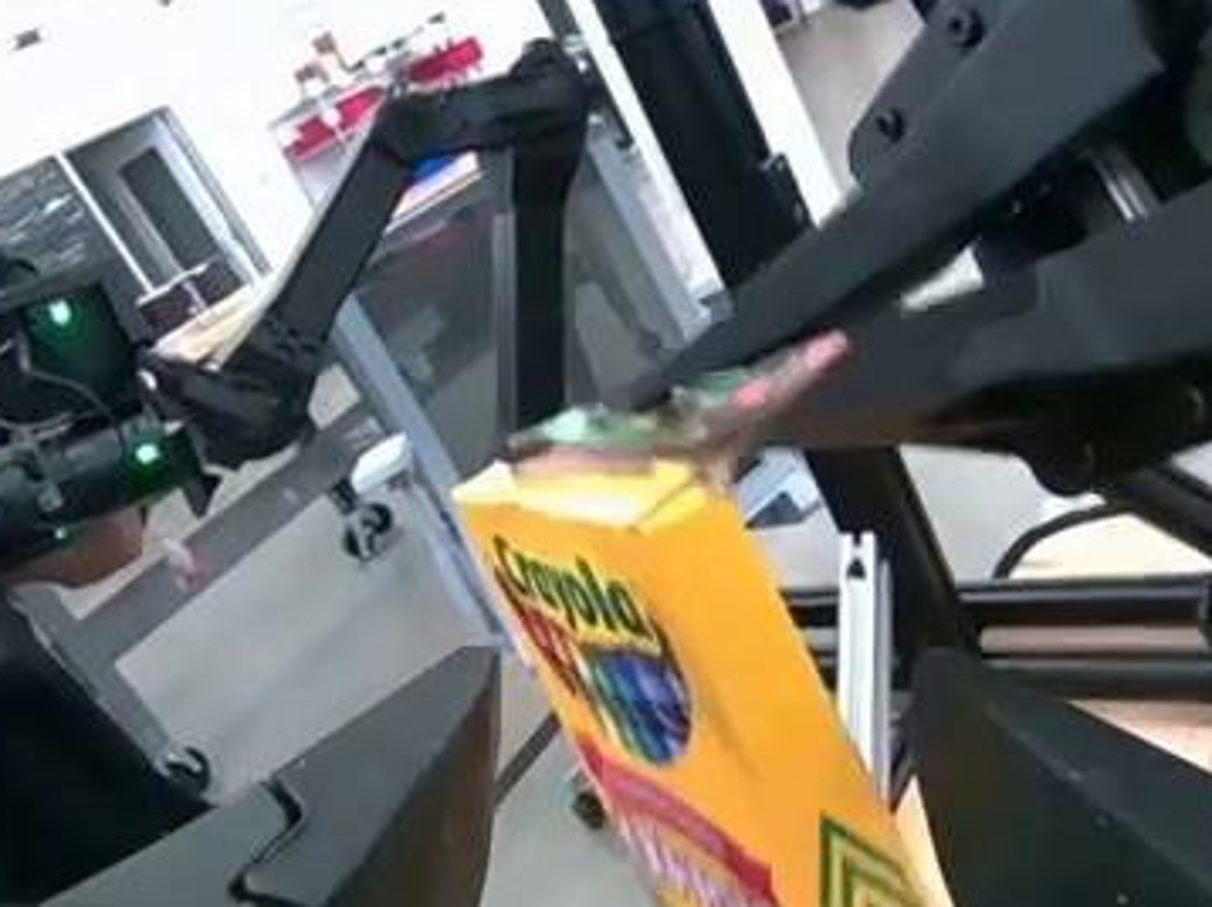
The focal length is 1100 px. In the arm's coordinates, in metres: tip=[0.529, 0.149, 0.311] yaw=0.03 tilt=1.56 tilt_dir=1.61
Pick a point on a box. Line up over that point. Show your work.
Box: at (685, 702)
Spot straight below the gripper: (710, 689)
Gap right in the picture: about -0.003 m
Gap up in the picture: about 0.001 m
Picture right, in the arm's axes = (cos(yaw), sin(yaw)) = (cos(0.03), sin(0.03)) = (1.000, 0.030)
Picture up, in the arm's axes = (-sin(yaw), cos(yaw)) = (-0.030, 1.000)
Move = gap right * picture right + gap up * picture up = -0.003 * (1.000, 0.030) + 0.001 * (-0.030, 1.000) = (-0.003, 0.001) m
New position = tip + move = (0.529, 0.149) + (-0.003, 0.001) = (0.526, 0.150) m
Distance to move = sqrt((-0.003)^2 + 0.001^2) = 0.003 m
Lined up already (within 0.02 m)? 0.003 < 0.02, so yes
